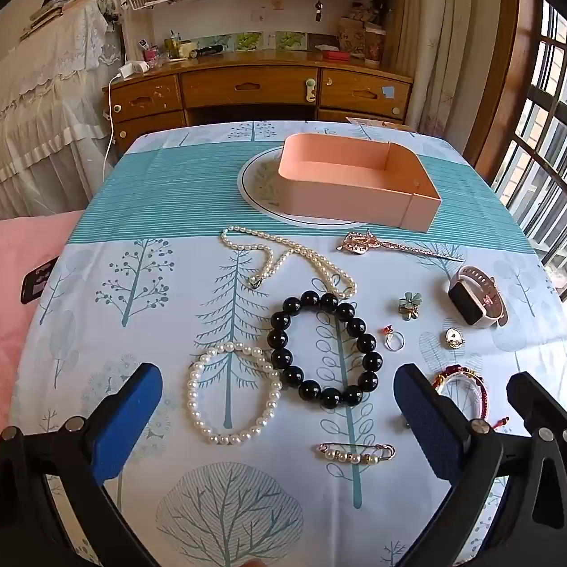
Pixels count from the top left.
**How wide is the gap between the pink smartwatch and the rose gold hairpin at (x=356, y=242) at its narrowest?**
2.0 centimeters

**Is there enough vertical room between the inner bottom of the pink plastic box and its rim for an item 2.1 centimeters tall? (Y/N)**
Y

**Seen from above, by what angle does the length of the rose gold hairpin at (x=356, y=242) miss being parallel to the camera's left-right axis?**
0 degrees

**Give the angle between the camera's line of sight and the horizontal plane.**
54 degrees

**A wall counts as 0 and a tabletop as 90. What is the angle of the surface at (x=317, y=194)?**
1 degree

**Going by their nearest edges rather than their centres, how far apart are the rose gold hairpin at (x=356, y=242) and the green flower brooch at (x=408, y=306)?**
5.5 centimeters

